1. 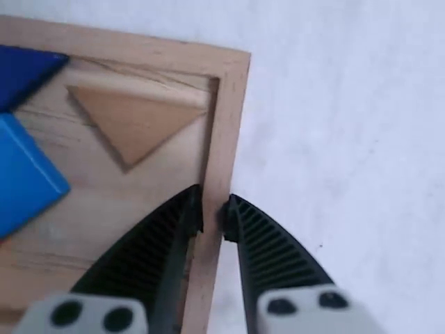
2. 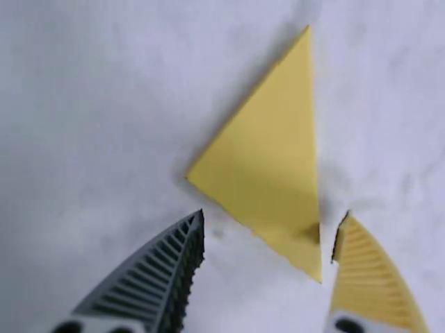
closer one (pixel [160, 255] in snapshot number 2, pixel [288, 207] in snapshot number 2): pixel [160, 255] in snapshot number 2
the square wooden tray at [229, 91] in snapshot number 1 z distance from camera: 129 millimetres
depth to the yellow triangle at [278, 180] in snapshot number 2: 120 millimetres
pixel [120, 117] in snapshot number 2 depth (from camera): 125 millimetres
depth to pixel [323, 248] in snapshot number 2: 132 millimetres
